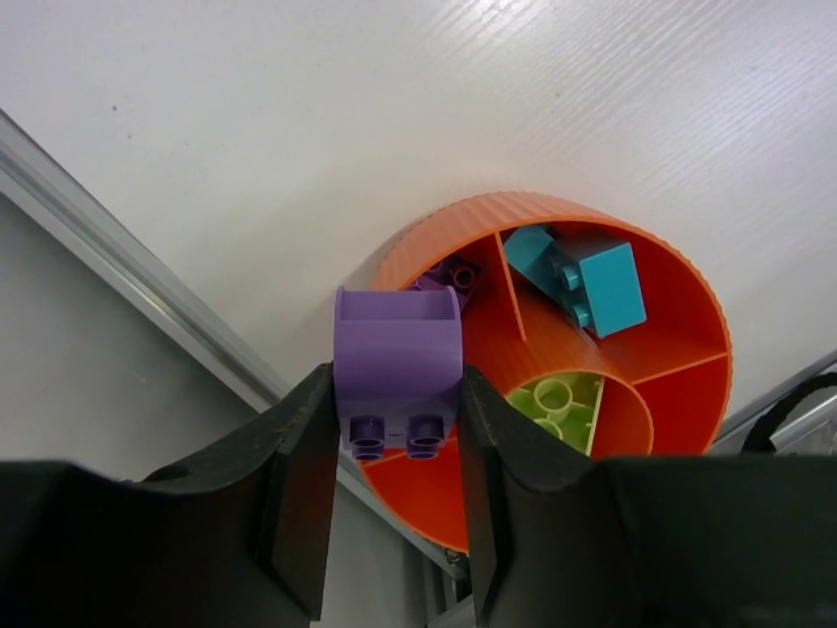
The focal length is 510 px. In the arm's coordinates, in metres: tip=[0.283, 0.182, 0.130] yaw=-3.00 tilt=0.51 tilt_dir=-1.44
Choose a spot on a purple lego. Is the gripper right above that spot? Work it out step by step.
Purple lego: pixel (396, 339)
Spot straight below the gripper: (400, 378)
Offset right in the image ≈ 0.000 m
Offset up in the image ≈ 0.018 m
Image right, in the arm's axes = (cos(yaw), sin(yaw)) = (cos(-3.00), sin(-3.00)) = (-0.990, -0.141)
Image up, in the arm's axes = (-sin(yaw), cos(yaw)) = (0.141, -0.990)
Move = offset right × image right + offset up × image up = 0.000 × (-0.990, -0.141) + 0.018 × (0.141, -0.990) = (0.003, -0.018) m
New position = tip + move = (0.283, 0.182) + (0.003, -0.018) = (0.286, 0.164) m
Length of the move = √(0.003² + (-0.018)²) = 0.018 m
Lined up (within 0.02 m)? 0.018 < 0.02, so yes
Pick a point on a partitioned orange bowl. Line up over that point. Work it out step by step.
Partitioned orange bowl: pixel (667, 366)
Spot straight below the gripper: (400, 378)
Offset right in the image ≈ 0.101 m
Offset up in the image ≈ -0.017 m, ignoring height (the point only appears above the landing spot because of the viewpoint)
Image right, in the arm's axes = (cos(yaw), sin(yaw)) = (cos(-3.00), sin(-3.00)) = (-0.990, -0.141)
Image up, in the arm's axes = (-sin(yaw), cos(yaw)) = (0.141, -0.990)
Move = offset right × image right + offset up × image up = 0.101 × (-0.990, -0.141) + (-0.017) × (0.141, -0.990) = (-0.102, 0.003) m
New position = tip + move = (0.283, 0.182) + (-0.102, 0.003) = (0.181, 0.185) m
Length of the move = √((-0.102)² + 0.003²) = 0.102 m
Lined up before moving (within 0.02 m)? 0.102 ≥ 0.02, so no
